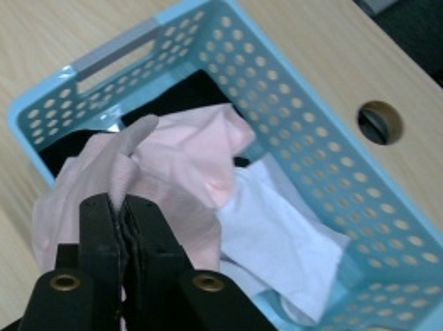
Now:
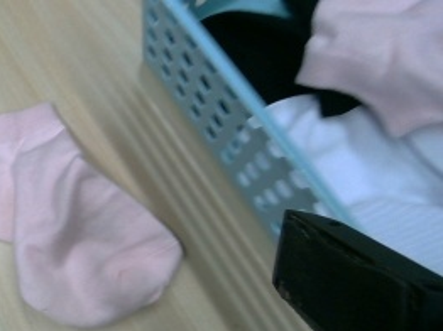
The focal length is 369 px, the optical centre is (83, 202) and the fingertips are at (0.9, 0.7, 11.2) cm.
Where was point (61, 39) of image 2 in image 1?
out of view
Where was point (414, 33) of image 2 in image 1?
[180, 160]
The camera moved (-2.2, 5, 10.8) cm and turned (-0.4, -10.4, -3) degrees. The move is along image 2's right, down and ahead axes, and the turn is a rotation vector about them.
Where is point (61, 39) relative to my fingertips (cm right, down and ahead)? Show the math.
In image 1: out of view, so can't triangulate
Depth ≈ 25.0 cm
Right of the camera = (x - centre x) * depth / focal length = (61 - 83) * 25.0 / 369 = -1.5 cm
Down from the camera = (y - centre y) * depth / focal length = (39 - 202) * 25.0 / 369 = -11.0 cm
From the fingertips = (right, down, depth) - fingertips = (-1.5, -11.0, 25.0) - (0.9, 0.7, 11.2) = (-2.4, -11.7, 13.8) cm
Would closing now pinch that exact spot? no
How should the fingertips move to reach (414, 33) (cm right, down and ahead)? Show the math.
In image 1: (180, 160)
Lens distortion: small
With the camera's turn undone = (180, 160) rotated by (0.4, 10.4, 3) degrees = (259, 162)
Disparity in x = 259 - 414 = -155 px
Pixels from centre = 259 - 83 = 176 px
Depth = (focal length * move right - pixels from centre * move ahead) / disparity = (369 * (-2.2) - 176 * 10.8) / (-155) = (-811.8 - 1900.8) / (-155) = -2712.6 / (-155) = 17.5 cm
Right of the camera = (x - centre x) * depth / focal length = (414 - 83) * 17.5 / 369 = 15.7 cm
Down from the camera = (y - centre y) * depth / focal length = (33 - 202) * 17.5 / 369 = -8.0 cm
From the fingertips = (right, down, depth) - fingertips = (15.7, -8.0, 17.5) - (0.9, 0.7, 11.2) = (14.8, -8.7, 6.3) cm
Would closing now pinch that exact spot? no
